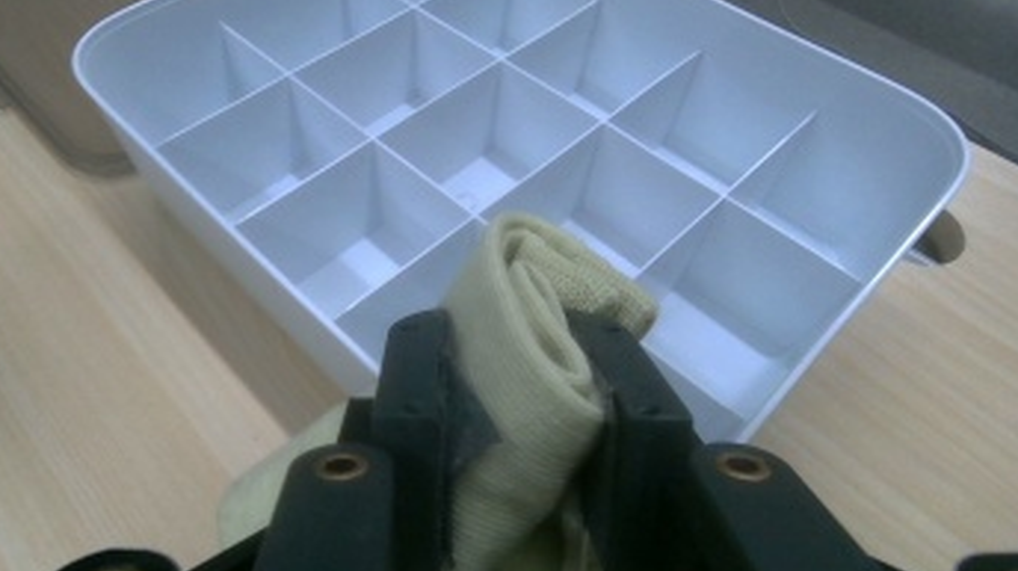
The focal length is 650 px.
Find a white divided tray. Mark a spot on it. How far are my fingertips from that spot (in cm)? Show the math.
Where the fingertips would meet: pixel (493, 357), depth ≈ 11.2 cm
White divided tray: pixel (676, 113), depth ≈ 32.5 cm
Ahead = object depth − fingertip depth = 32.5 − 11.2 = 21.3 cm
Right of the fingertips ≈ 11.0 cm
Down from the fingertips ≈ -11.1 cm
Total distance = √(ahead² + right² + down²) = √(21.3² + 11.0² + (-11.1)²) = 26.4 cm
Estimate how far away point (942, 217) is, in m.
0.324
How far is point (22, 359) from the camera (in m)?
0.284
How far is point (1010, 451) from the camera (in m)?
0.258
